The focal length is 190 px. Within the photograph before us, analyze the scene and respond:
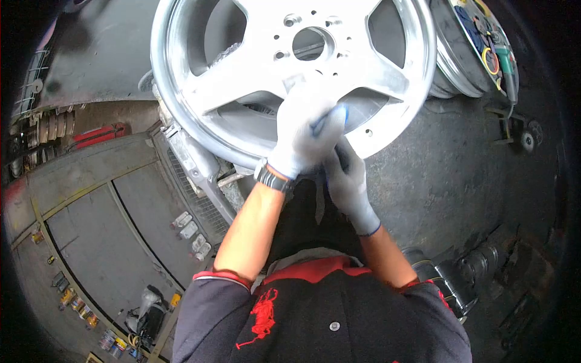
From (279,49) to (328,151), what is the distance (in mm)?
209

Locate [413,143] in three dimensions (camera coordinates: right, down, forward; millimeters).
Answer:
(890, -292, 1048)

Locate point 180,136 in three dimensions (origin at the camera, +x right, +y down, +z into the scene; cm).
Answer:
(-27.4, -12.7, 41.4)

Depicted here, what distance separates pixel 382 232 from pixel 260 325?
252 millimetres

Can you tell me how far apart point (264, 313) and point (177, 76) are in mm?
384

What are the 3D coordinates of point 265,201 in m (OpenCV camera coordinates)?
(-0.033, 0.025, 0.292)

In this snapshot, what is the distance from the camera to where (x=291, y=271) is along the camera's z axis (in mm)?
312

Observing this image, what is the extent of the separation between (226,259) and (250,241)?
0.058 meters

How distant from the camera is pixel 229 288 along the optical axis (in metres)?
0.243

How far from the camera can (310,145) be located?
9.08 inches

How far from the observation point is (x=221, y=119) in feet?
1.075

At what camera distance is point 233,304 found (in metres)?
0.218

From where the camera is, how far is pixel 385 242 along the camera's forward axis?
0.962 feet

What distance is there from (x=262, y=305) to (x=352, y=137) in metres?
0.383

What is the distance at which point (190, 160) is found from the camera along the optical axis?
1.453 ft

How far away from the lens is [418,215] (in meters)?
1.214

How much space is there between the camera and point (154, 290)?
0.783 metres

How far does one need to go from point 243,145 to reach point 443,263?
2205mm
